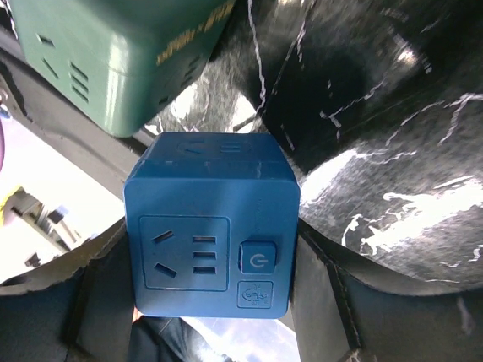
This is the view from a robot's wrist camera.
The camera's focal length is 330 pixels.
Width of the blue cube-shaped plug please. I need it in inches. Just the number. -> 2.2
